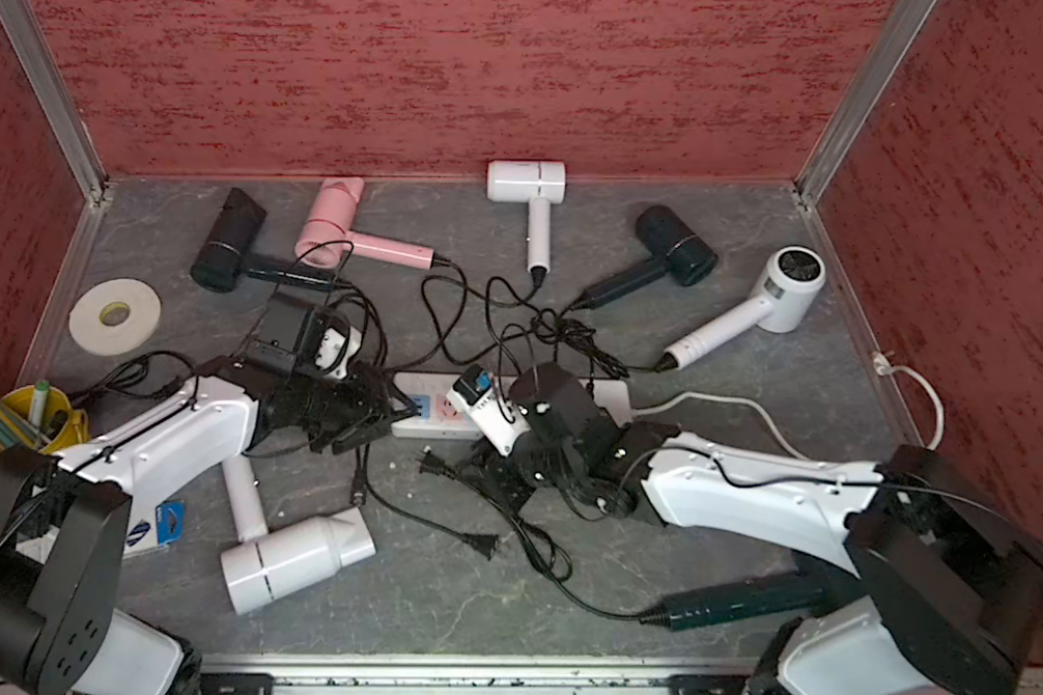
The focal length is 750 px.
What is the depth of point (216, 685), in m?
0.766
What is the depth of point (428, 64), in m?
1.082
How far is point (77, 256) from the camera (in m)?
1.192
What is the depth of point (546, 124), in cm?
117.4
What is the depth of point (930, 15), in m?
0.992
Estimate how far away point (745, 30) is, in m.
1.043
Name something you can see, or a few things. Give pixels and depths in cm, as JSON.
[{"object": "white hair dryer front", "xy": [266, 564], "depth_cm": 78.8}, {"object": "white tape roll", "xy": [114, 316], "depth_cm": 105.8}, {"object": "black hair dryer", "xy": [223, 260], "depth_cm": 106.6}, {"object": "white square hair dryer", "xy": [539, 184], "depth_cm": 115.5}]
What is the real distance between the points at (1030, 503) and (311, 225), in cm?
93.3
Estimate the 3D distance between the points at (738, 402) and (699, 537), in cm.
19.3
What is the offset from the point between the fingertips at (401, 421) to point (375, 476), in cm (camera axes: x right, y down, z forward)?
-3.3, 7.7, 4.6
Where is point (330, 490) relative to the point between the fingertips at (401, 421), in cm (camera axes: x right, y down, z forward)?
-8.7, 8.9, 3.0
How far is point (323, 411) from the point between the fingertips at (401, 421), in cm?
13.6
